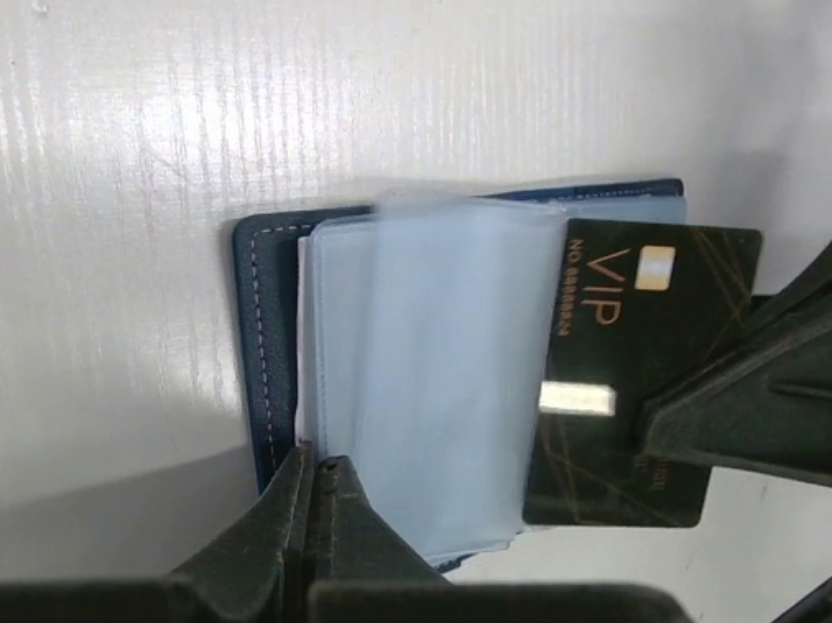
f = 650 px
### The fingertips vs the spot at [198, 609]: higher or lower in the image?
higher

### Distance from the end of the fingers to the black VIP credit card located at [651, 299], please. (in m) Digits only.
0.096

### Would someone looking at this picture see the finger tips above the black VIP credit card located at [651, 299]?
no

